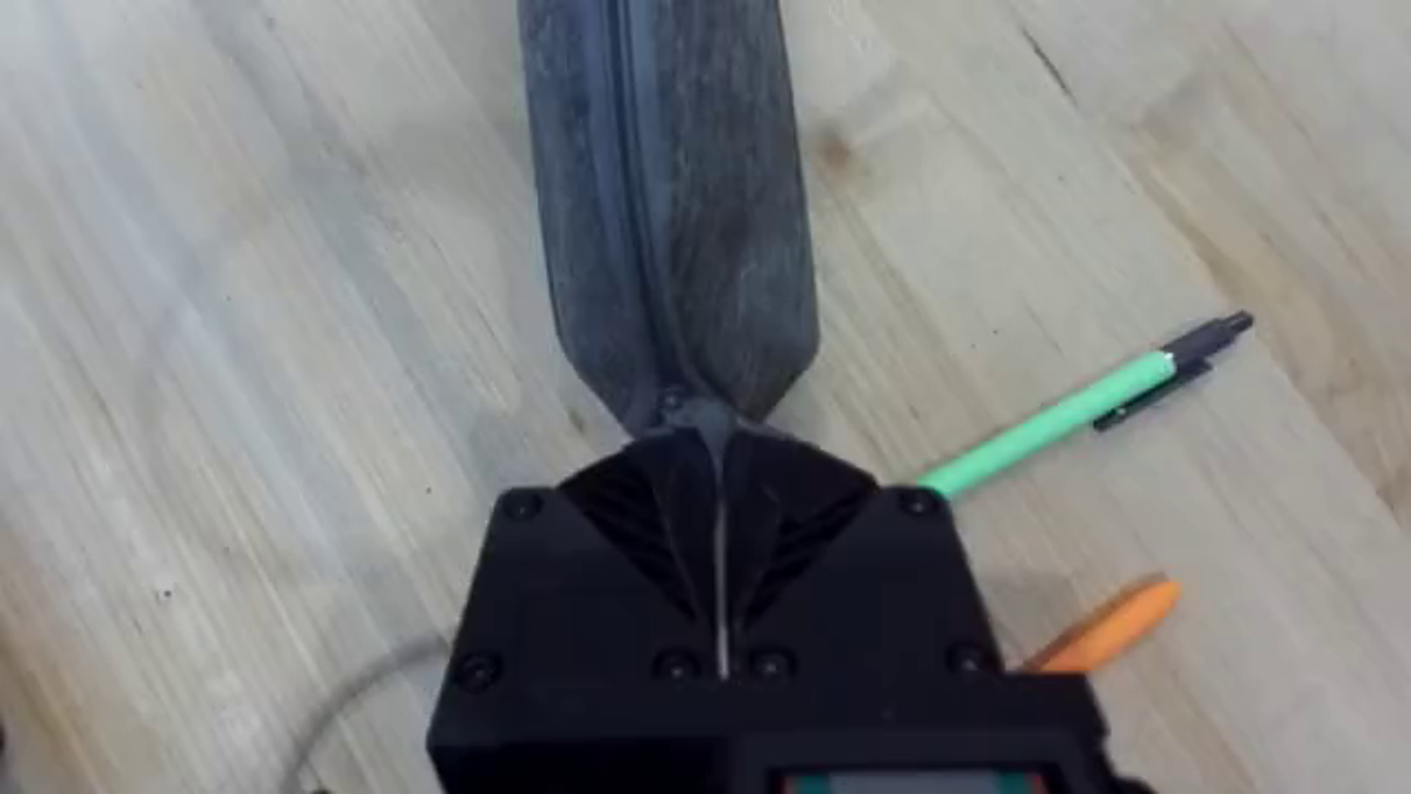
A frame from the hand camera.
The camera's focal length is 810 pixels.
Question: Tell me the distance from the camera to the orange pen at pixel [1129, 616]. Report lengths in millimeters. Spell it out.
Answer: Two hundred fifty-two millimetres

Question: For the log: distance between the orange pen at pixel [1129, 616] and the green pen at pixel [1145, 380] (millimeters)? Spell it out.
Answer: Seventy-six millimetres

